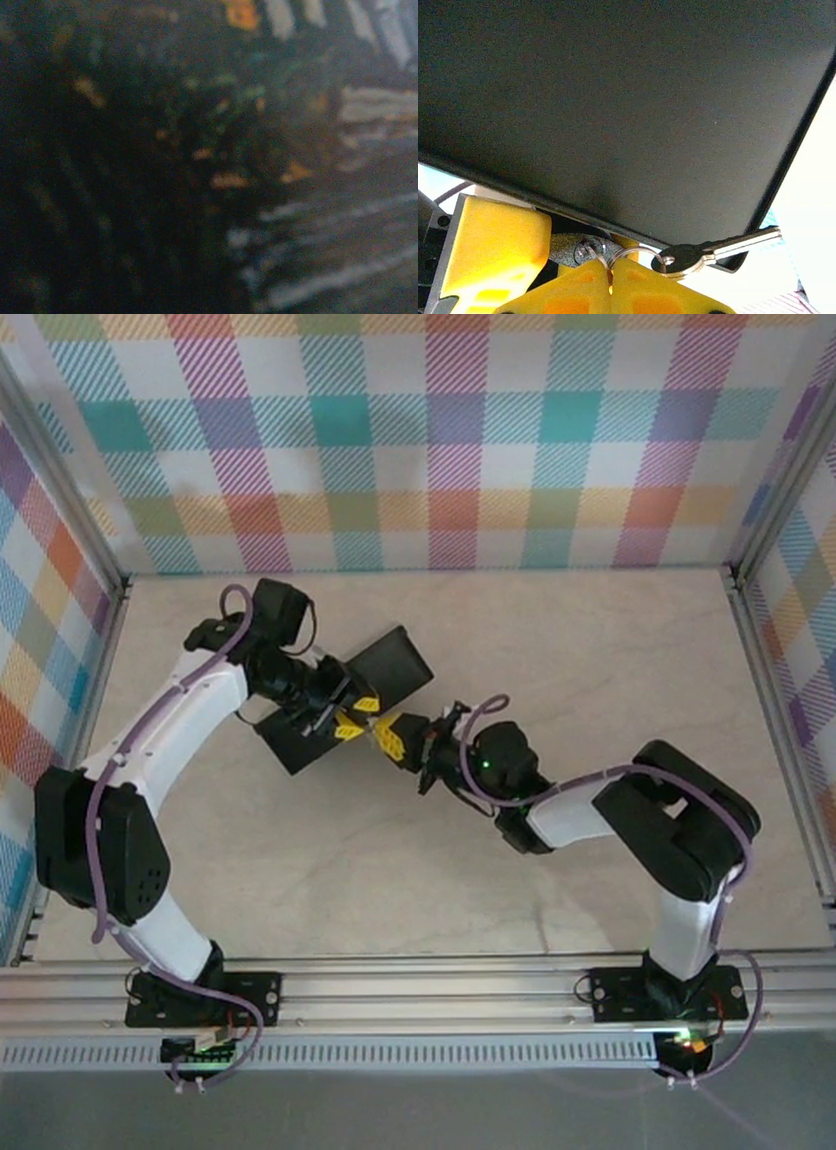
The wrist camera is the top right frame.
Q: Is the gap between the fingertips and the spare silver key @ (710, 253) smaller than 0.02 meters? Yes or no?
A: no
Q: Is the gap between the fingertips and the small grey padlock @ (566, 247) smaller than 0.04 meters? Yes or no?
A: yes
